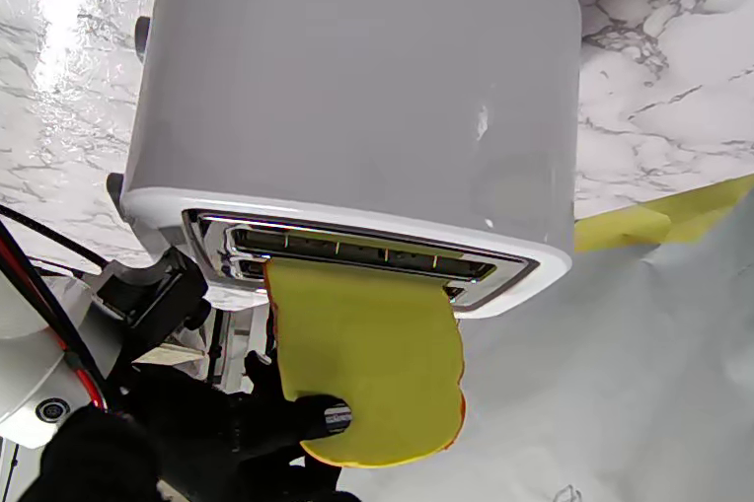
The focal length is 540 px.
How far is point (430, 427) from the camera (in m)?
0.30
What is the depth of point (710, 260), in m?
0.76
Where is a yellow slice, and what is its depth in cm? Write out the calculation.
Location: (366, 322)
Endpoints: (357, 268), (385, 466)
Apparent size = √((385 − 357)² + (466 − 268)²) = 200 px
Physical size ≈ 11.0 cm
Distance = focal length × physical size / apparent size = 540 × 11.0 / 200 = 29.7 cm
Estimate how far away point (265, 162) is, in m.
0.23
